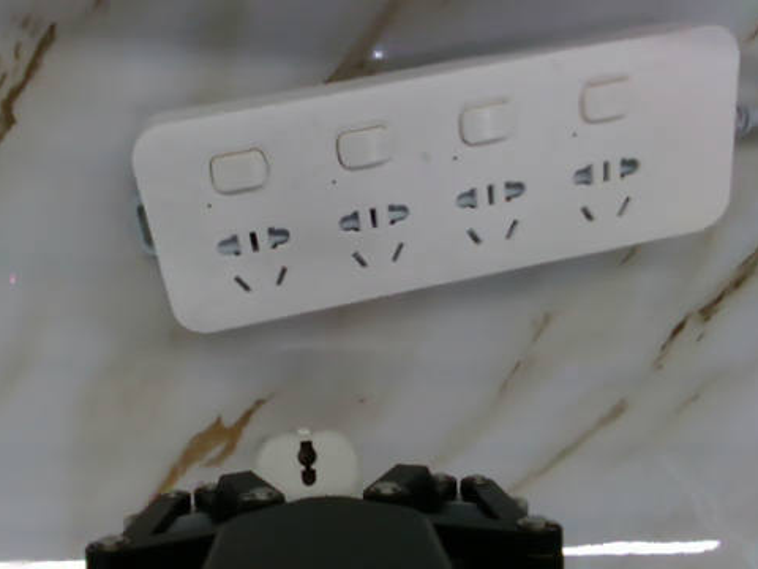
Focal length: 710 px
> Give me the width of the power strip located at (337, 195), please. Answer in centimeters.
7.5 cm
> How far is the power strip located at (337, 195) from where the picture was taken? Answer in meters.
0.239 m
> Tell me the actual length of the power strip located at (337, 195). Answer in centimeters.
20.5 cm
